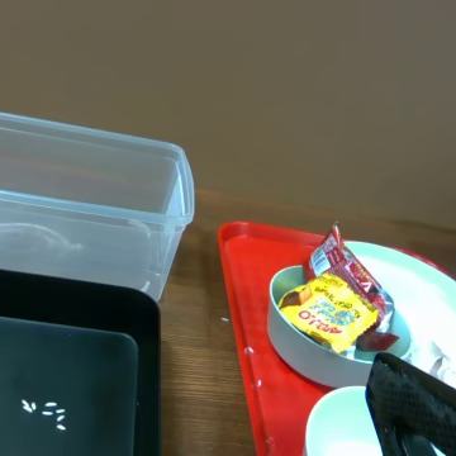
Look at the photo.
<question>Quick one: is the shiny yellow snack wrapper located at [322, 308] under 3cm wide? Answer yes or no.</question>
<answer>no</answer>
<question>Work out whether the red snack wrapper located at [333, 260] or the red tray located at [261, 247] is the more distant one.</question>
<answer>The red tray is the farther one.</answer>
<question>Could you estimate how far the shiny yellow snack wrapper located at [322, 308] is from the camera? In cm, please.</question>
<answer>Estimated at 32.8cm.</answer>
